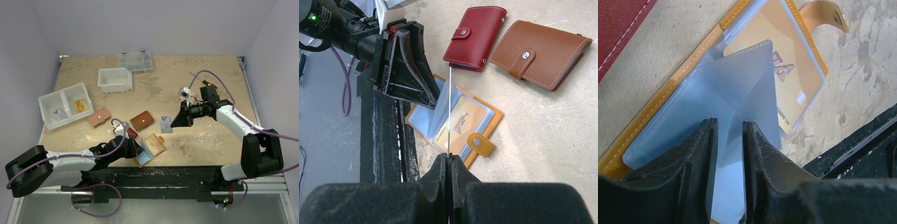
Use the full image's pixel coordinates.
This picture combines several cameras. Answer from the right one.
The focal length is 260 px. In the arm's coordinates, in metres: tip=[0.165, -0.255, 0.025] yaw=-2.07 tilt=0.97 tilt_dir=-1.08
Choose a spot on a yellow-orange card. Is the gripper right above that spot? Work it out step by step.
Yellow-orange card: pixel (791, 62)
Spot straight below the gripper: (722, 122)
Offset right in the image ≈ 0.058 m
Offset up in the image ≈ 0.036 m
Image right, in the arm's axes = (cos(yaw), sin(yaw)) = (cos(-2.07), sin(-2.07)) = (-0.479, -0.878)
Image up, in the arm's axes = (-sin(yaw), cos(yaw)) = (0.878, -0.479)
Move = offset right · image right + offset up · image up = 0.058 · (-0.479, -0.878) + 0.036 · (0.878, -0.479) = (0.004, -0.068) m
New position = tip + move = (0.165, -0.255) + (0.004, -0.068) = (0.169, -0.323) m
Length of the move = √(0.004² + (-0.068)²) = 0.068 m
Lined up (within 0.02 m)? 0.068 ≥ 0.02, so no
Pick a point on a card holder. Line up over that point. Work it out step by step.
Card holder: pixel (665, 98)
Spot straight below the gripper: (722, 122)
Offset right in the image ≈ -0.032 m
Offset up in the image ≈ 0.018 m
Image right, in the arm's axes = (cos(yaw), sin(yaw)) = (cos(-2.07), sin(-2.07)) = (-0.479, -0.878)
Image up, in the arm's axes = (-sin(yaw), cos(yaw)) = (0.878, -0.479)
Move = offset right · image right + offset up · image up = -0.032 · (-0.479, -0.878) + 0.018 · (0.878, -0.479) = (0.031, 0.019) m
New position = tip + move = (0.165, -0.255) + (0.031, 0.019) = (0.196, -0.236) m
Length of the move = √(0.031² + 0.019²) = 0.036 m
Lined up before moving (within 0.02 m)? 0.036 ≥ 0.02, so no
